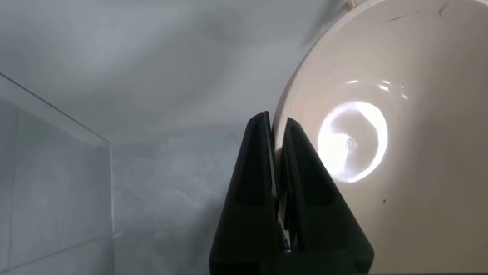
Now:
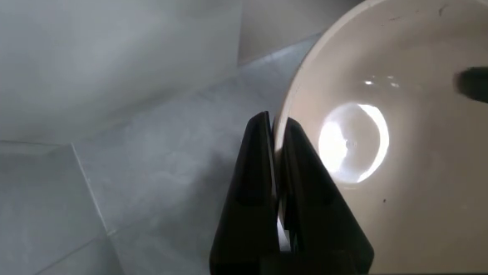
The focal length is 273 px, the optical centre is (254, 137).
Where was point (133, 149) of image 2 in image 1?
[161, 165]
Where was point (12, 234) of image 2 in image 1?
[59, 208]
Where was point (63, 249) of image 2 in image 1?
[83, 236]
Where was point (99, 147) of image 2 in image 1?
[132, 154]
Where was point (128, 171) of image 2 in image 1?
[150, 183]
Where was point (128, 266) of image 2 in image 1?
[121, 272]
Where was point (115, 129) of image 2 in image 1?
[151, 143]
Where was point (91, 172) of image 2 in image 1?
[117, 175]
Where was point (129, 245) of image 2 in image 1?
[129, 252]
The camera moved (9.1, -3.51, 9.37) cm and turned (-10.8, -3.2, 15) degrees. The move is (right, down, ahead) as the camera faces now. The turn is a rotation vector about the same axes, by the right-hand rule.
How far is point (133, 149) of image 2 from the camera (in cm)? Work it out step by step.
Same point in image 1: (161, 165)
Lens distortion: small
Without the rotation = (161, 165) rotated by (10.8, 3.2, -15) degrees = (182, 135)
Disparity in x = 182 - 133 = 49 px
Pixels from centre = 182 - 254 = -72 px
Depth = (focal length * move right - pixels from centre * move ahead) / disparity = (273 * 9.1 - (-72) * 9.37) / 49 = (2484.3 - (-674.64)) / 49 = 3158.94 / 49 = 64.5 cm
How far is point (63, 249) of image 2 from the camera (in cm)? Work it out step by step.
Same point in image 1: (83, 236)
Lens distortion: small
Without the rotation = (83, 236) rotated by (10.8, 3.2, -15) degrees = (135, 214)
Disparity in x = 135 - 63 = 72 px
Pixels from centre = 135 - 254 = -119 px
Depth = (focal length * move right - pixels from centre * move ahead) / disparity = (273 * 9.1 - (-119) * 9.37) / 72 = (2484.3 - (-1115.03)) / 72 = 3599.33 / 72 = 50.0 cm
